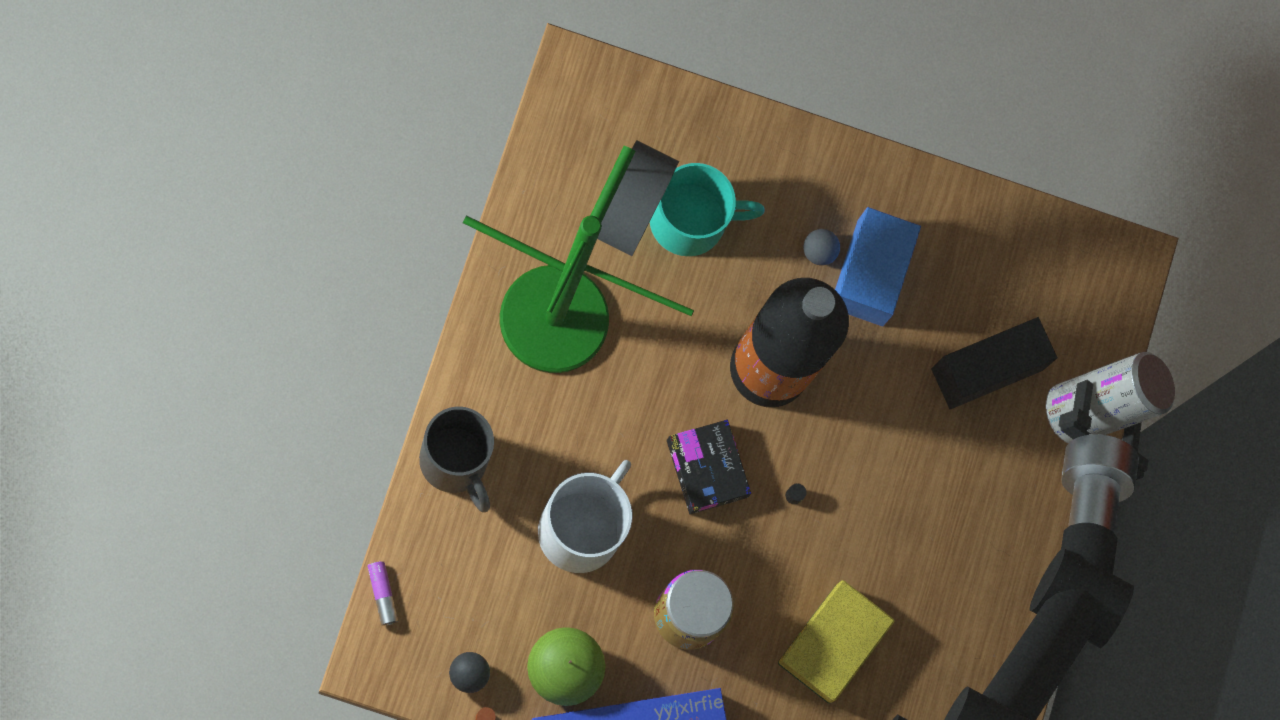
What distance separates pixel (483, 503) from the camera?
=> Roughly 3.12 metres.
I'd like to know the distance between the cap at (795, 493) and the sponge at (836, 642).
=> Roughly 0.17 metres.
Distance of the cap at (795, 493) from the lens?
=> Roughly 3.22 metres.
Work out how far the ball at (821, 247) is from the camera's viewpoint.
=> Roughly 3.27 metres.
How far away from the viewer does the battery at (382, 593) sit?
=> Roughly 3.15 metres.
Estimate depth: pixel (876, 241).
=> Roughly 3.26 metres.
